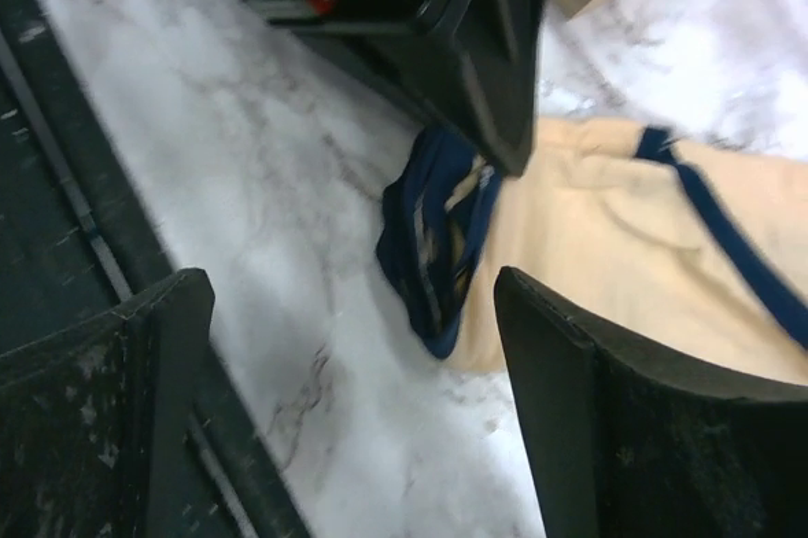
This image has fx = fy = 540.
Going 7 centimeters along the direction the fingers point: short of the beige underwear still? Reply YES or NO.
NO.
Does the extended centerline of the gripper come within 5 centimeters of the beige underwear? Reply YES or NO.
NO.
